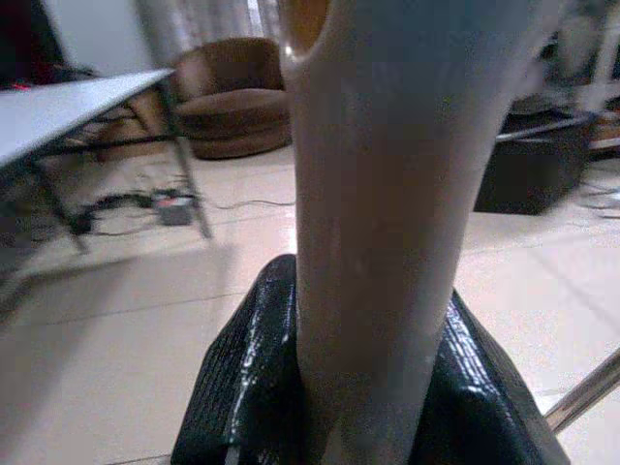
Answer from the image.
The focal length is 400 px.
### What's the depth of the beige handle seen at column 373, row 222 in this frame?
Its depth is about 6.2 cm.

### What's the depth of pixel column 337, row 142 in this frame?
Its depth is about 6.1 cm.

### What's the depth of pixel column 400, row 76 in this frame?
Its depth is about 5.5 cm.

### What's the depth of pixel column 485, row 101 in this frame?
Its depth is about 6.0 cm.

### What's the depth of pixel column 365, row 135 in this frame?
Its depth is about 5.9 cm.

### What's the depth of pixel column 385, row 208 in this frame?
Its depth is about 6.1 cm.

